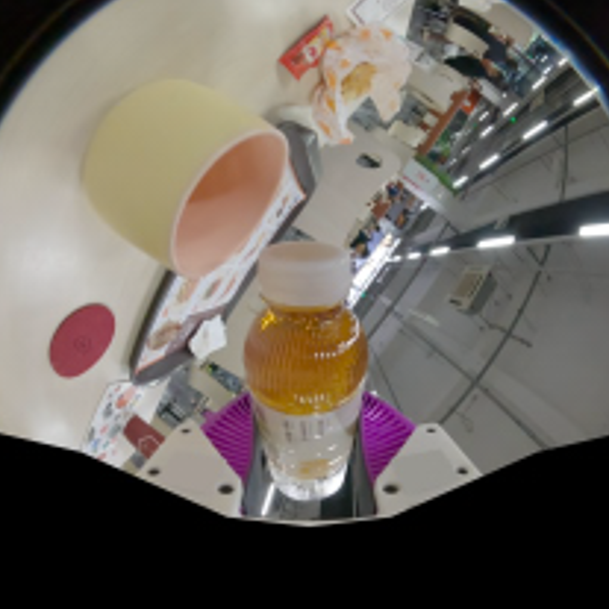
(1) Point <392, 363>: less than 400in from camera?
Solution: yes
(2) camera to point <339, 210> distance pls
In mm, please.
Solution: Its depth is about 658mm.
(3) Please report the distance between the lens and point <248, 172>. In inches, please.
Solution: That's 5.3in.
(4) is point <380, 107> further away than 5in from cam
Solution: yes
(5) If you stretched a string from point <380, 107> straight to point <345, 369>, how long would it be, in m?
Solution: Close to 0.336m.
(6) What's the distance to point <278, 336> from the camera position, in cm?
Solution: 9.1cm.
